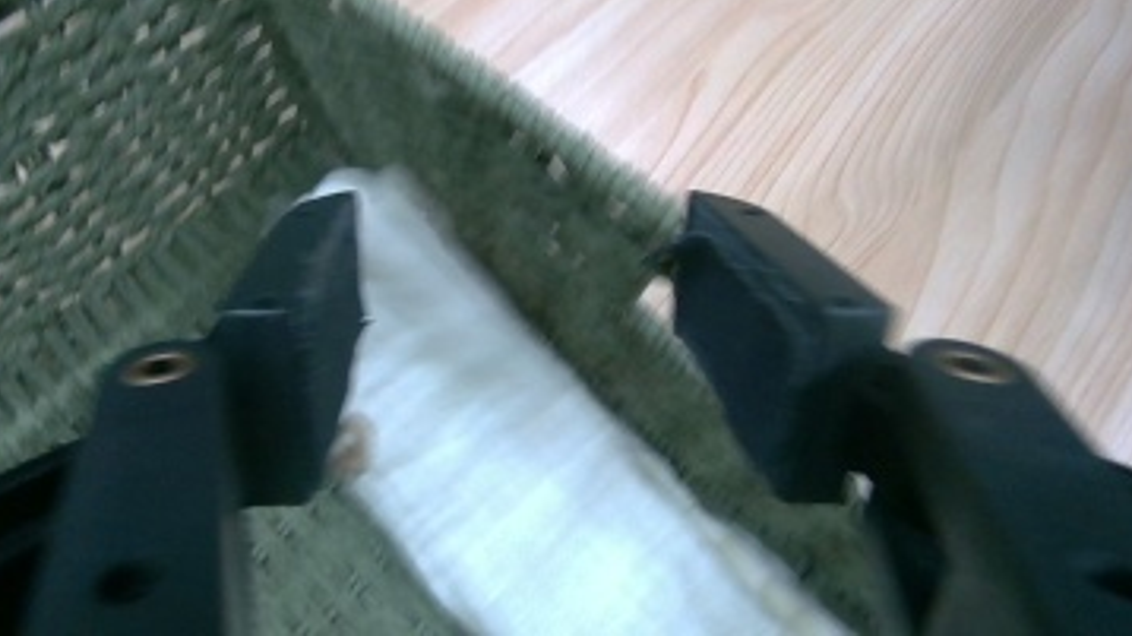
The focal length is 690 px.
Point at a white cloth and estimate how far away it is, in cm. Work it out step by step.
Location: (551, 533)
Edge pixels: (416, 568), (590, 397)
Size in pixels = √((590 − 416)² + (568 − 397)²) = 244 px
Real size ≈ 7.3 cm
Distance = focal length × real size ÷ size in pixels = 690 × 7.3 ÷ 244 = 20.6 cm
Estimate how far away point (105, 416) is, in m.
0.067
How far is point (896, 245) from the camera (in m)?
0.250
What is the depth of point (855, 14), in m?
0.296
